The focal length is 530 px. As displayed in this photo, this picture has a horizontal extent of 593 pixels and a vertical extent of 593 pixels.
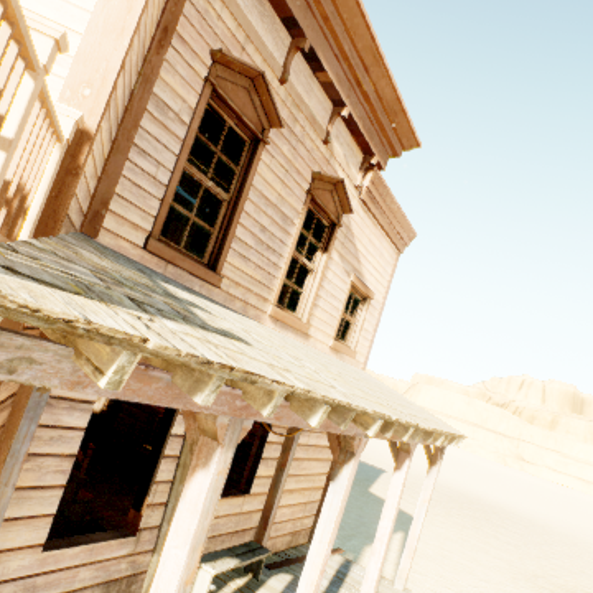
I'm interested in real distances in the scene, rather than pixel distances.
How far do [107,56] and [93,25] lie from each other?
21cm

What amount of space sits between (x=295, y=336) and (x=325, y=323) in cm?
98

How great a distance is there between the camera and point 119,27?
11.0 ft

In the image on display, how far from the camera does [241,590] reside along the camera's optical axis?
7067mm

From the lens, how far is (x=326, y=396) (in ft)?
12.0

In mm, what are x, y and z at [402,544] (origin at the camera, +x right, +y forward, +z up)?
(2882, 14524, -6827)

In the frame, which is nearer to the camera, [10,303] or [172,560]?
[10,303]

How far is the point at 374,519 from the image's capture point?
53.9 ft

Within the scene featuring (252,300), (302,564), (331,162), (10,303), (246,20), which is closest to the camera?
(10,303)

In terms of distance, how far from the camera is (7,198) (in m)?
2.51

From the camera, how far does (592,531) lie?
3497cm

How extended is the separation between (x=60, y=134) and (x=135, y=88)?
5.77 feet

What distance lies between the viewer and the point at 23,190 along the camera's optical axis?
2671mm

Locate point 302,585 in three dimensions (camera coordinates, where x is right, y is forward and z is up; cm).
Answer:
(5, 533, -295)

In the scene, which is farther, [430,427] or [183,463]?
[430,427]

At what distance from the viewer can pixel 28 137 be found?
2444 mm

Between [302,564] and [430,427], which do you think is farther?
[302,564]

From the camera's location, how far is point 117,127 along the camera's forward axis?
14.6ft

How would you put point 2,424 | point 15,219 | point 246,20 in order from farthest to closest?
point 246,20
point 2,424
point 15,219

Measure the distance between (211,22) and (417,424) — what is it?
4.86m

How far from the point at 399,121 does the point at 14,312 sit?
26.1ft

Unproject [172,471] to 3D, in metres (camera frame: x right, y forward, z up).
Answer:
(-1.47, 6.06, -2.06)

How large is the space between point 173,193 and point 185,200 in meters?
7.63
